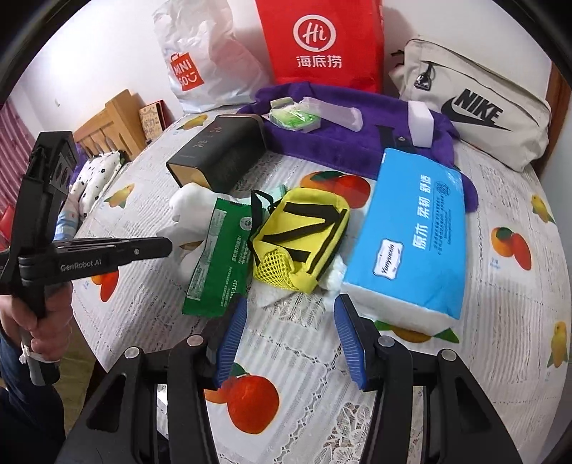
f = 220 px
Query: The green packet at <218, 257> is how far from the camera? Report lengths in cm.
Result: ~19.7 cm.
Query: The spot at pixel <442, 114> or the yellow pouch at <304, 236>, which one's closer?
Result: The yellow pouch at <304, 236>.
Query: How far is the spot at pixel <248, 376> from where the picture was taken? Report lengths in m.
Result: ~0.154 m.
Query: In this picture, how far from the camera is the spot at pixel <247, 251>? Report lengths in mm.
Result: ~206 mm.
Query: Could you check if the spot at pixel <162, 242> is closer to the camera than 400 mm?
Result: Yes.
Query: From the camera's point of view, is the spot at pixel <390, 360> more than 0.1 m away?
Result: No.
